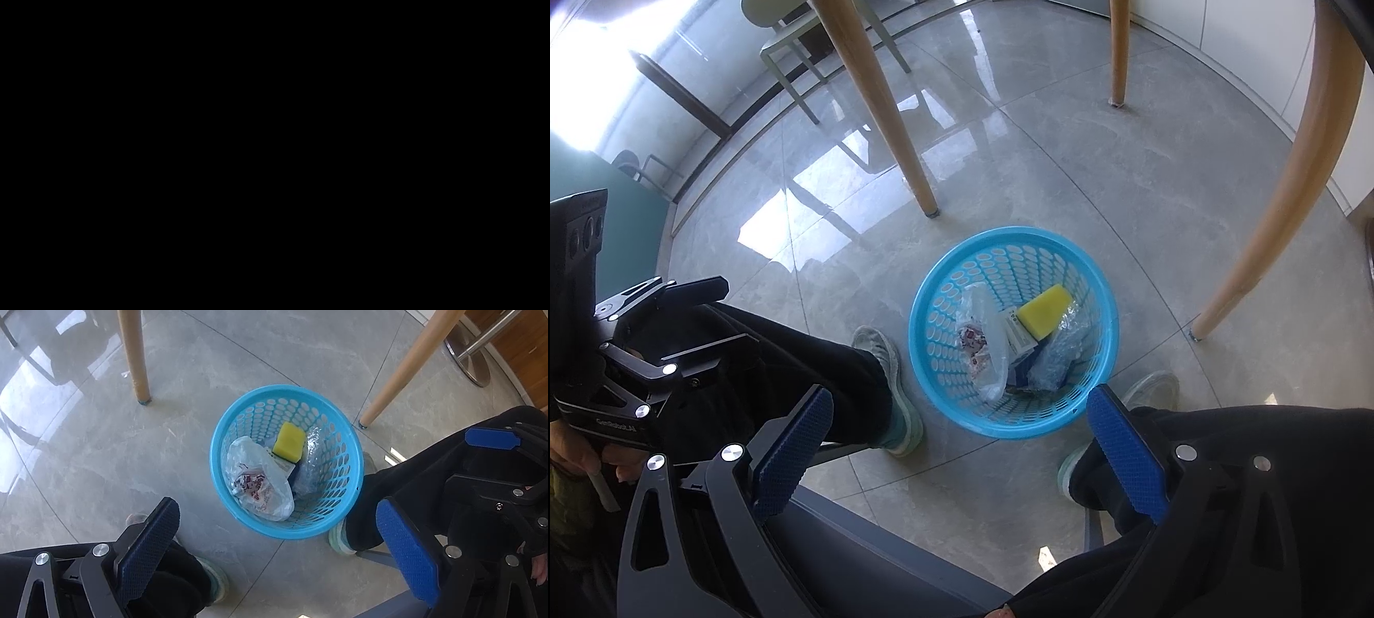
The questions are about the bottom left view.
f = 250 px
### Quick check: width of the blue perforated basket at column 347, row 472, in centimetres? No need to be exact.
I'd put it at 27 centimetres.

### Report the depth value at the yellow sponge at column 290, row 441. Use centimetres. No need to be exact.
50 centimetres from the camera.

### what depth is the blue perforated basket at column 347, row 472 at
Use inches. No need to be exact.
Approximately 18 inches.

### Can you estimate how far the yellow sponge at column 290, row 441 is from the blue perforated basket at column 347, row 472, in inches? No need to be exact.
Around 5 inches, point to point.

